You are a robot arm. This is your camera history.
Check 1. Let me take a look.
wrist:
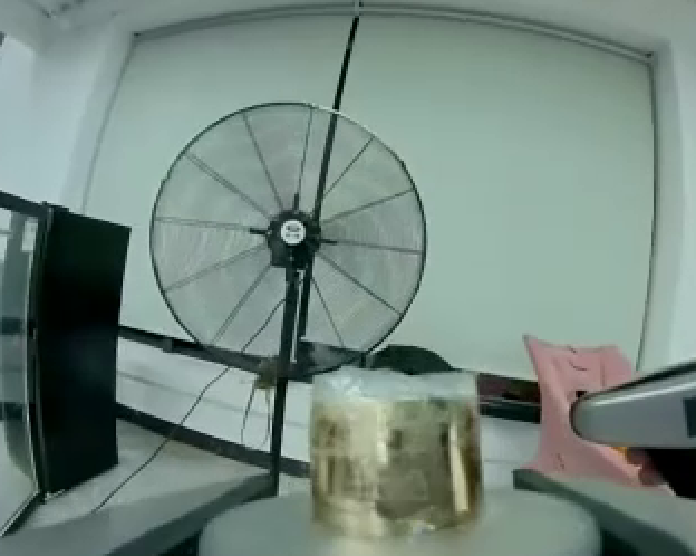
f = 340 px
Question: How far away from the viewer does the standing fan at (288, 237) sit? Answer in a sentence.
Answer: I'd say 95 cm.

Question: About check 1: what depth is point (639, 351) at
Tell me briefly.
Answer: Approximately 139 cm.

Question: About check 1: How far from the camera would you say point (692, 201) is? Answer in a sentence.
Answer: It's about 120 cm away.

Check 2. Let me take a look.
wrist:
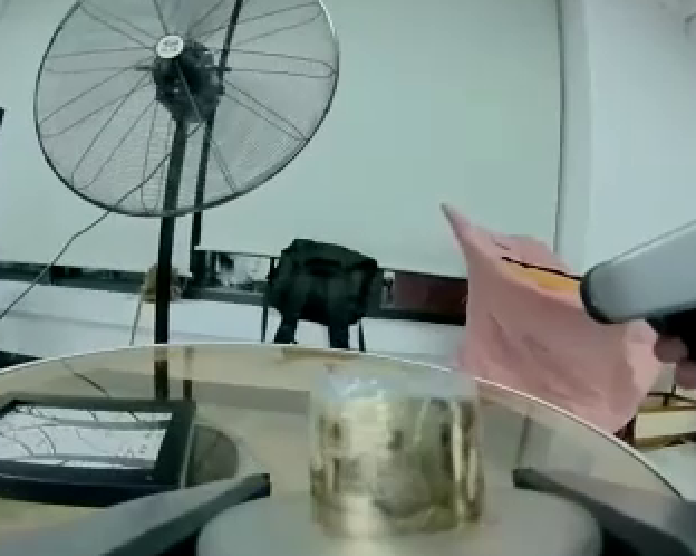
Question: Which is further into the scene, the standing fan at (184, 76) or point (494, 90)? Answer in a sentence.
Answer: Point (494, 90) is the farther one.

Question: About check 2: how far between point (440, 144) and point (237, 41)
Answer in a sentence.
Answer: My estimate is 111 cm.

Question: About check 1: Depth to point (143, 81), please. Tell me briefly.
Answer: 233 cm from the camera.

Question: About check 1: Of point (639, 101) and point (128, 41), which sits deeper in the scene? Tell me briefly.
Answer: Point (128, 41).

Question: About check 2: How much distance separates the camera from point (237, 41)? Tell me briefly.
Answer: Approximately 83 cm.

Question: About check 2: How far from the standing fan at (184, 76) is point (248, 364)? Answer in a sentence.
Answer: The distance is about 76 cm.

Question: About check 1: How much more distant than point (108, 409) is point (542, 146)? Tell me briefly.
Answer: By about 29 cm.

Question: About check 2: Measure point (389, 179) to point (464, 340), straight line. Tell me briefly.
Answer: Best guess: 89 cm.

